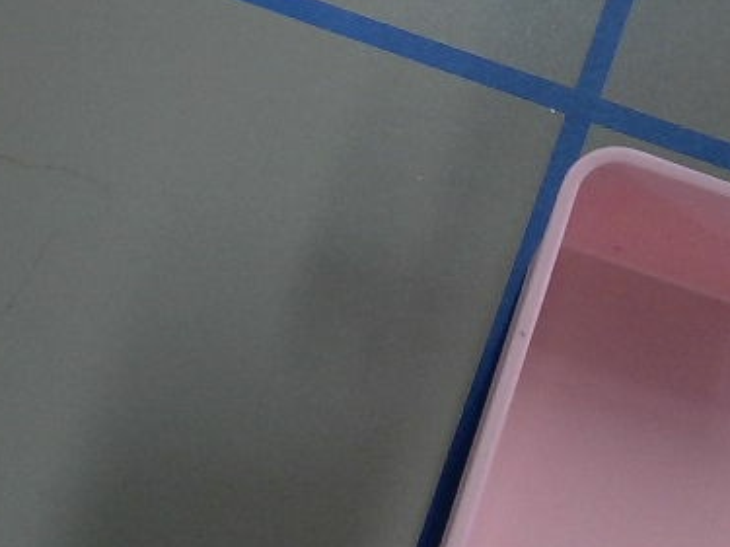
Estimate the distance from the camera to point column 674, row 16.
A) 16.6 cm
B) 33.4 cm
B
the depth at point column 185, row 507?
A) 64.6 cm
B) 32.6 cm
B
depth from camera for point column 394, row 12
A) 33.9 cm
B) 21.1 cm
A
